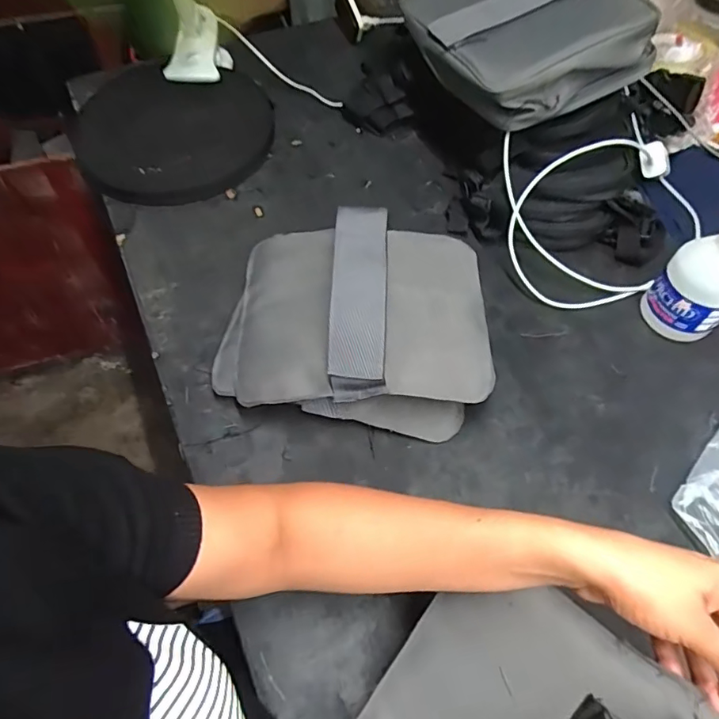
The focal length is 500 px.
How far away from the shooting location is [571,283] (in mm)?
621

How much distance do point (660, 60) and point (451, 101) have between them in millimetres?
292

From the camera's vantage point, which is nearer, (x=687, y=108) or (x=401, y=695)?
(x=401, y=695)

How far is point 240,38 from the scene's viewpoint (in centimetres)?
82.4

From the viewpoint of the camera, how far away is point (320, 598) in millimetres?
433

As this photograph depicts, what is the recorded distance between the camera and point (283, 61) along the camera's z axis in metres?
1.01

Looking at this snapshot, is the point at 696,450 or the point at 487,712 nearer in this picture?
the point at 487,712

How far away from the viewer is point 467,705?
357 mm

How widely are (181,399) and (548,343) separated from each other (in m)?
0.41

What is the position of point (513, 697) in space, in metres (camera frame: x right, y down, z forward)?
(0.106, 0.233, 0.346)

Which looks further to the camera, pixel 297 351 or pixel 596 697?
pixel 297 351

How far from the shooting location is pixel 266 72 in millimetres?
837

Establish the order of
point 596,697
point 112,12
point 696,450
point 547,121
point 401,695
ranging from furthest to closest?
point 112,12
point 547,121
point 696,450
point 401,695
point 596,697

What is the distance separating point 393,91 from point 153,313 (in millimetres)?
474

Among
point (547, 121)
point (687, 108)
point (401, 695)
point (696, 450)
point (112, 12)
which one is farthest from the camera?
point (112, 12)

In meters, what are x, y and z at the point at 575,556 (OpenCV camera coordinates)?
(0.125, 0.114, 0.291)

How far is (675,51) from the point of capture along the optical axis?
70.0 centimetres

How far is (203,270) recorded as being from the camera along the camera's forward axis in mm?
613

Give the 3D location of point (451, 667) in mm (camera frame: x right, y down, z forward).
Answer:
(67, 224, 367)

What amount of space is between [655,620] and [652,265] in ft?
1.62

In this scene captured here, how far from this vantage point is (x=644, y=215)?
63.6cm

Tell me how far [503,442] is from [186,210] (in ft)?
1.67

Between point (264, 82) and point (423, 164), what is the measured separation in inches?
12.66
